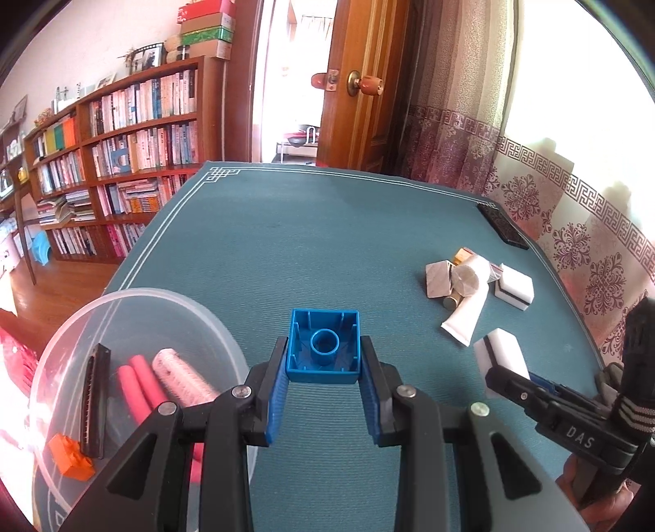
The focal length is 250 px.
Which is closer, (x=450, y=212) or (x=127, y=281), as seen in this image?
(x=127, y=281)

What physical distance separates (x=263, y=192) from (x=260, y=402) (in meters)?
0.40

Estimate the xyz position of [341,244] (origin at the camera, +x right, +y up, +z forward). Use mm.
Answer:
(26, 47, 331)

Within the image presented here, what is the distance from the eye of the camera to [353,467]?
142 millimetres

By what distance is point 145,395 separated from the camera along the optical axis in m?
0.14

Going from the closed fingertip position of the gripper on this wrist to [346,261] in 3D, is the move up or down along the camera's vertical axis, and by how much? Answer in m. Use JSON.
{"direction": "up", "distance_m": 0.057}

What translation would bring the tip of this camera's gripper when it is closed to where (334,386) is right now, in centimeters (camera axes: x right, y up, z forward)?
(1.0, -5.1, 6.0)

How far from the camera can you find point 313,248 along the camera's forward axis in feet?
1.04

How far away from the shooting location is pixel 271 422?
0.229 ft

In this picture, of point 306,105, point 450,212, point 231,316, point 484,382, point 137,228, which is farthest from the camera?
point 306,105

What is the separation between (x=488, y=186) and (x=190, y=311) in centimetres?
74.8

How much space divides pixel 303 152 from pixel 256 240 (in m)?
2.74

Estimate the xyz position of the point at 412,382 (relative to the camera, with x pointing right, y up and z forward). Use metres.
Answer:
(0.079, -0.090, 0.197)

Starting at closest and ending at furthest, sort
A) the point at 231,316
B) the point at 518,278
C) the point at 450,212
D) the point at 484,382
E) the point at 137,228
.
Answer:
the point at 484,382
the point at 231,316
the point at 518,278
the point at 450,212
the point at 137,228

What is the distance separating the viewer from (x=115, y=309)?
18.0 centimetres

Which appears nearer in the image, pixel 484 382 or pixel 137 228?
pixel 484 382

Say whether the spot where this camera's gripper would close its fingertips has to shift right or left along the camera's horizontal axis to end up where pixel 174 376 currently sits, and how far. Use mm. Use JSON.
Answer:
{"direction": "left", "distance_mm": 105}

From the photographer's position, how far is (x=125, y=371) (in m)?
0.14

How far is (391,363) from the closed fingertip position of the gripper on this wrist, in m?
0.11

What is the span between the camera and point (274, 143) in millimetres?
2664

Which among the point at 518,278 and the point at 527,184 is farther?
the point at 527,184

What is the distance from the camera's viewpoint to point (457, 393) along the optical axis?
190 mm

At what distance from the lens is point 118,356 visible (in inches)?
6.69

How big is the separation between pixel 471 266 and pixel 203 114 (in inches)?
42.03

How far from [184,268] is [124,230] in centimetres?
136.4

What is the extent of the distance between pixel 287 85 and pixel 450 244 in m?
4.14

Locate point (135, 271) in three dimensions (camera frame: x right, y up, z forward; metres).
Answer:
(-0.235, 0.011, 0.253)
